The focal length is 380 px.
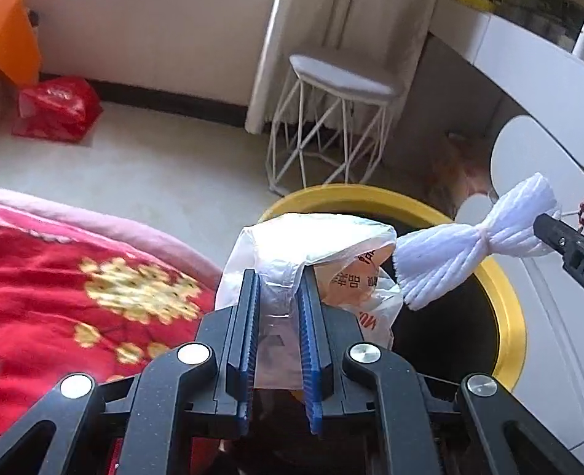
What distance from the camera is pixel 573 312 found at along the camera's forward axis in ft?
1.42

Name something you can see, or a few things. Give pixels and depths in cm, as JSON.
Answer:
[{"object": "white plastic bag", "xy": [309, 249], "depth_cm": 11.9}]

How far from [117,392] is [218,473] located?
213 millimetres

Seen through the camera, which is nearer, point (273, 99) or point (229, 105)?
point (273, 99)

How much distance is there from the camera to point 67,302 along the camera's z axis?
23.5 cm

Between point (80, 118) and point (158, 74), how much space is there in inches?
14.19

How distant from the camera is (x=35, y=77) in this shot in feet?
3.68

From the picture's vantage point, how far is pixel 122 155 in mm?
1183

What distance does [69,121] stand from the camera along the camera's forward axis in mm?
1142

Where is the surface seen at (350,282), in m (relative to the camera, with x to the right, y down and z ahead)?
(0.020, 0.016, 0.130)

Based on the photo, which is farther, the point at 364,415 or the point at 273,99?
the point at 273,99

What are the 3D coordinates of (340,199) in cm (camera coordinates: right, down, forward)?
(5.1, -4.0, 39.1)

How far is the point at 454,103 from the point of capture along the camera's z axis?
1.27 m

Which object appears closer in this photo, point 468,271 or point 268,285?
point 268,285

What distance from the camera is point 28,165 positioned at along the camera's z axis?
101.7 centimetres

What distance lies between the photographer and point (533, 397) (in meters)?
0.45

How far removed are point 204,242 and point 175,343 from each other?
781 mm

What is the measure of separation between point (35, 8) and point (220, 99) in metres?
0.91
